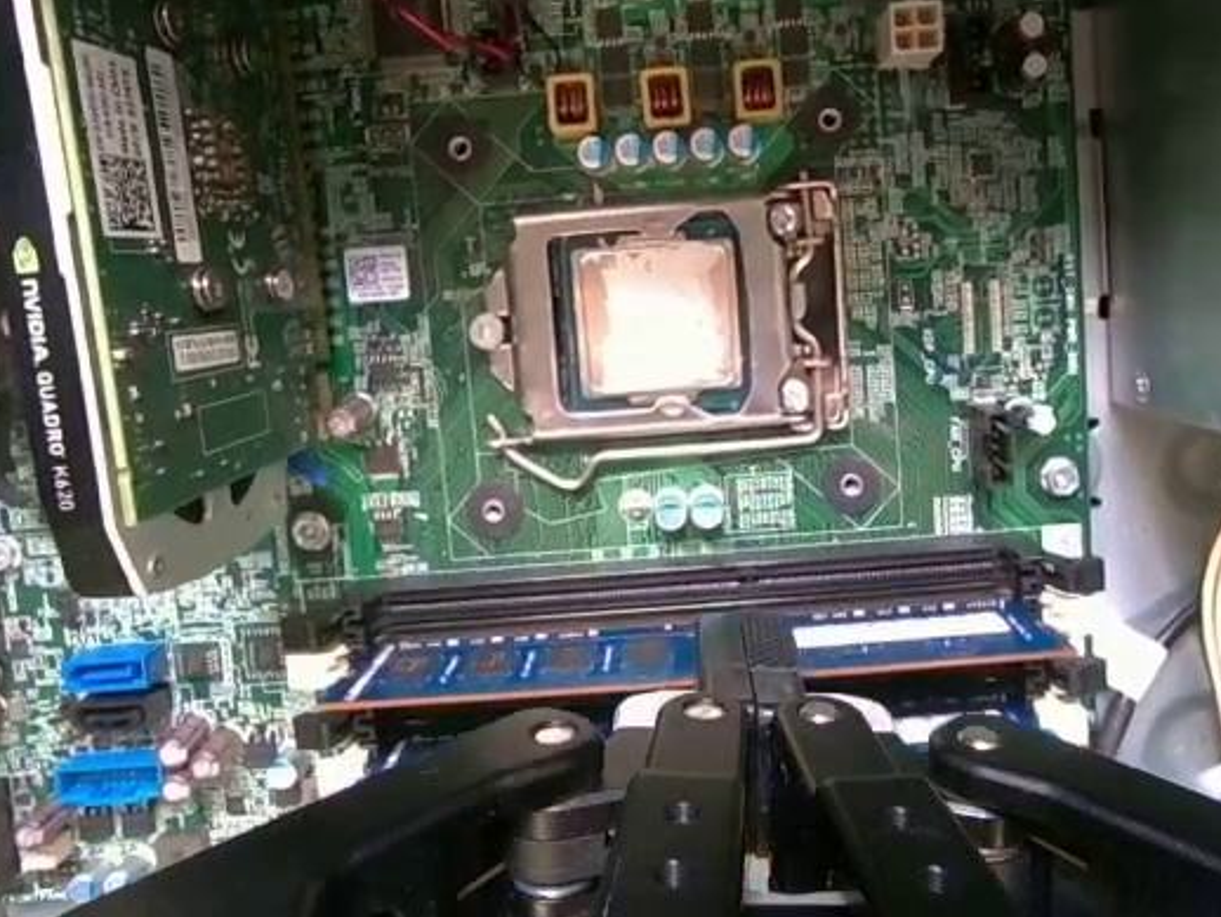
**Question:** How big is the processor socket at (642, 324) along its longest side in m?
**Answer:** ~0.073 m.

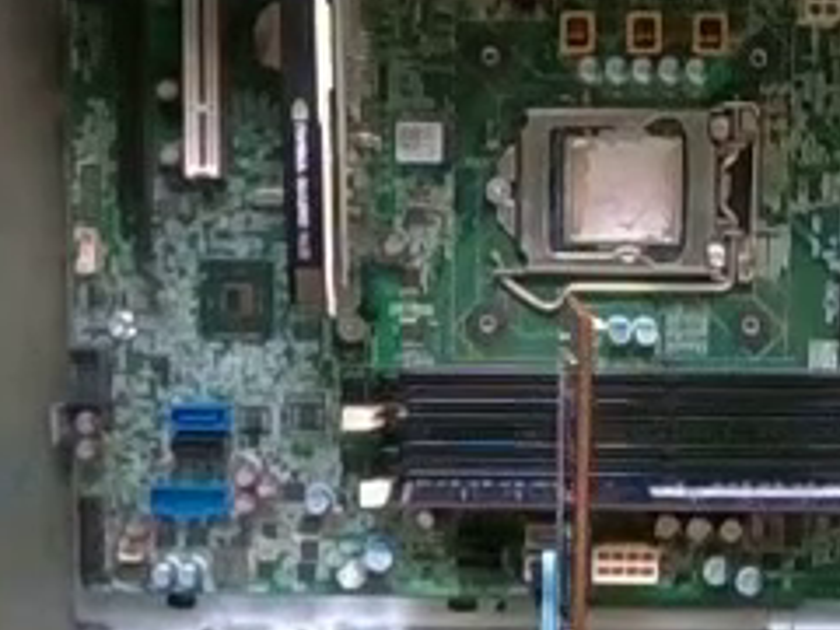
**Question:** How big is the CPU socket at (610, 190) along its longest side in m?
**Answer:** ~0.073 m.

